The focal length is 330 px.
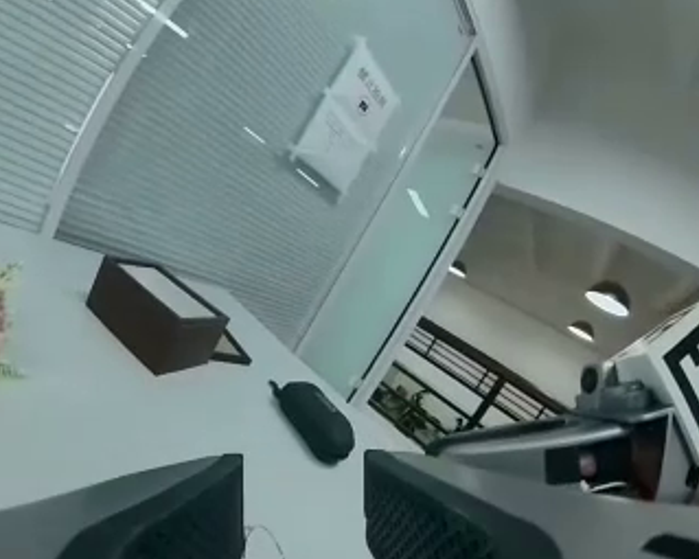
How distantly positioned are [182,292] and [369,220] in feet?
3.519

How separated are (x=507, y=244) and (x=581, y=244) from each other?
2.883ft

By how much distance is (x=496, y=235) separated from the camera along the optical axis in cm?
401.8

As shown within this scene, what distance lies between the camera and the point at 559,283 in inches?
150.85

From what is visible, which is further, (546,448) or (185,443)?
(185,443)

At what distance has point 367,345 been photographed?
222.7 centimetres

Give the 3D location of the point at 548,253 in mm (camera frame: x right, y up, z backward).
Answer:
(2445, 335, -3820)

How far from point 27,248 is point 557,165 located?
2990mm

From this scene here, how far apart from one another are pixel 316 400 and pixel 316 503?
0.549 ft

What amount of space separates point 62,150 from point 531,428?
2.942 feet

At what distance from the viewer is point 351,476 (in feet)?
1.472

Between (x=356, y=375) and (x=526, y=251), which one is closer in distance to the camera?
(x=356, y=375)

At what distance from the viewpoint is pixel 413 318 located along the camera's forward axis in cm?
240.9

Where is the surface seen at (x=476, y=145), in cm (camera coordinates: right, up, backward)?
(89.2, 92.7, -219.2)

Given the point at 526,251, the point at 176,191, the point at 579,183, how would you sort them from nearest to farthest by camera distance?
the point at 176,191 → the point at 579,183 → the point at 526,251

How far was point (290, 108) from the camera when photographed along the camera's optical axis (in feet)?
3.105

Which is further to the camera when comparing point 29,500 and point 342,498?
point 342,498

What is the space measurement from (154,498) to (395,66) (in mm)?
1451

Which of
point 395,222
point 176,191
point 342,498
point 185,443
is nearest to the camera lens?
point 185,443

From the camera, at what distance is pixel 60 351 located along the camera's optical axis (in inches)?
12.32

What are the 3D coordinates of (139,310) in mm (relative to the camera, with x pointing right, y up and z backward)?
(-301, -43, -417)

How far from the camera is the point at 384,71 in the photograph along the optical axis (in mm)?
1156

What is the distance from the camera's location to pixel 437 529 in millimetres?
63
